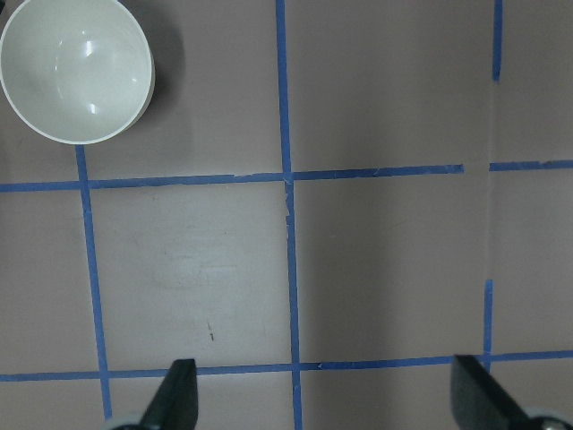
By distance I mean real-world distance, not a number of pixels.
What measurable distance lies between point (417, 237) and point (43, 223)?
1.465 ft

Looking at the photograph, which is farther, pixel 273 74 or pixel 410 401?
pixel 410 401

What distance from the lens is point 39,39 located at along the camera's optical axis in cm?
43.3

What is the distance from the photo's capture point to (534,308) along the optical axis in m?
0.511

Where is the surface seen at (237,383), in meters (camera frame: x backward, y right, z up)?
(-0.524, -0.064, -0.211)

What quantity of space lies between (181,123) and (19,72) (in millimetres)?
167

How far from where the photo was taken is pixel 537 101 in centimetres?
47.4

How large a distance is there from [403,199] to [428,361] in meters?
0.208

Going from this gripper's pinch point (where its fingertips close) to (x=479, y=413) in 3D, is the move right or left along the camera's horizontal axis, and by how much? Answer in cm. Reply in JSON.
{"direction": "right", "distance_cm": 4.4}

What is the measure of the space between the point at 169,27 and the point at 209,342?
374 mm

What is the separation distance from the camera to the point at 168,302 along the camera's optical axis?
50.8 centimetres

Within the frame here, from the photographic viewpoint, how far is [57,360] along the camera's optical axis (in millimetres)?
518

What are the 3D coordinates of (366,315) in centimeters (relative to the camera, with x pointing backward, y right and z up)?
(-51.1, 9.6, -12.2)

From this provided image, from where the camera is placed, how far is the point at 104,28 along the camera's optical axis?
0.450 metres

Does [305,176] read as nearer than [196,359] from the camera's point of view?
Yes

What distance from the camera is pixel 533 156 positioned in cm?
48.3

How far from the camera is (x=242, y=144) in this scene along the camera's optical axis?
18.94 inches

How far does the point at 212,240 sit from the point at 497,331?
36.8cm

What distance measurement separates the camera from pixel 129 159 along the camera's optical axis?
1.590ft

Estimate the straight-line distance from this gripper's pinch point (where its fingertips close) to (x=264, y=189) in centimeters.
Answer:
34.3

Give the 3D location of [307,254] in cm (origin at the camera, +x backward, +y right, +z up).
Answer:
(-50.0, 2.2, -4.6)

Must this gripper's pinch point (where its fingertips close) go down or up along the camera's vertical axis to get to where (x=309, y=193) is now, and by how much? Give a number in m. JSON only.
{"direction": "up", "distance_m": 0.084}

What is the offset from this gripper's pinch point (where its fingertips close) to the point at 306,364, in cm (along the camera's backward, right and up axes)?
(-36.0, 1.0, -12.7)

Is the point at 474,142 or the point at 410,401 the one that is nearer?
the point at 474,142

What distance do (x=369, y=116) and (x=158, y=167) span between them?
0.826 feet
